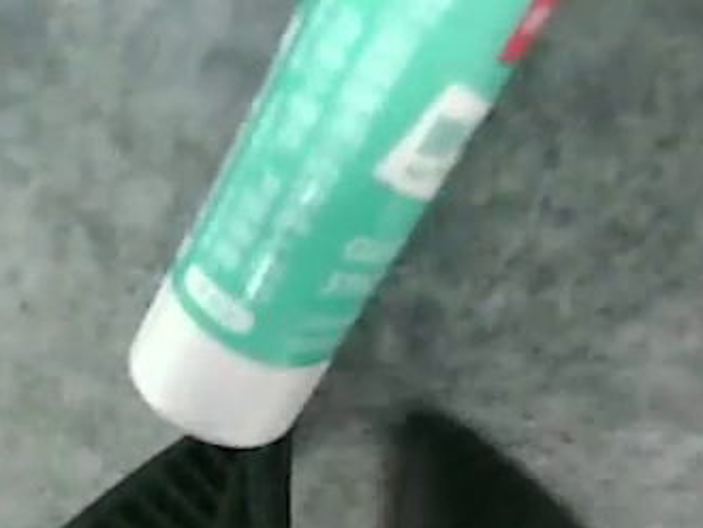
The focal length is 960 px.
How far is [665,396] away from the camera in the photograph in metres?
0.119

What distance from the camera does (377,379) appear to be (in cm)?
12.2

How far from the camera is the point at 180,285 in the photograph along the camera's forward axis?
0.103 m

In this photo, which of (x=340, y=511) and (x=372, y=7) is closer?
(x=372, y=7)

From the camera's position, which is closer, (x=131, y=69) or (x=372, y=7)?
(x=372, y=7)

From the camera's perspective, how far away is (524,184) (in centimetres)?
10.7

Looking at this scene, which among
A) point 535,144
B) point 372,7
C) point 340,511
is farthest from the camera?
point 340,511

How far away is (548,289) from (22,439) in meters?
0.074

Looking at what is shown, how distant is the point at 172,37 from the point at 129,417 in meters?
0.052

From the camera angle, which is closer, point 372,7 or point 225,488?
point 372,7

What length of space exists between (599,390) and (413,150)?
1.86 inches

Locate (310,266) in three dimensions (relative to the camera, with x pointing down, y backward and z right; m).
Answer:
(0.000, -0.096, -0.004)

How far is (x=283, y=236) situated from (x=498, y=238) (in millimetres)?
29

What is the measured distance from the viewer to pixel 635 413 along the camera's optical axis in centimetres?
12.0

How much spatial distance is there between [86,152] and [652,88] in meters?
0.063

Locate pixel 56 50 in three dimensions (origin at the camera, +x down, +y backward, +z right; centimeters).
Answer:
(-2.3, -10.5, -3.2)

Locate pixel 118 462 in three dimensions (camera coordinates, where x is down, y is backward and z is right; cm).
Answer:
(2.7, -13.2, -3.2)

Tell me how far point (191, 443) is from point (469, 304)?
38mm

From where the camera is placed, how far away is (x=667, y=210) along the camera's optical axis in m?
0.107

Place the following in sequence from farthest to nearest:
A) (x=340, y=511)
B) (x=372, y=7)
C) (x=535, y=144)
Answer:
1. (x=340, y=511)
2. (x=535, y=144)
3. (x=372, y=7)

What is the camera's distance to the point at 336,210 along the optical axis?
0.092 metres

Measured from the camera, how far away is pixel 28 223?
116 mm

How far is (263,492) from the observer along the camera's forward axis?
119 millimetres
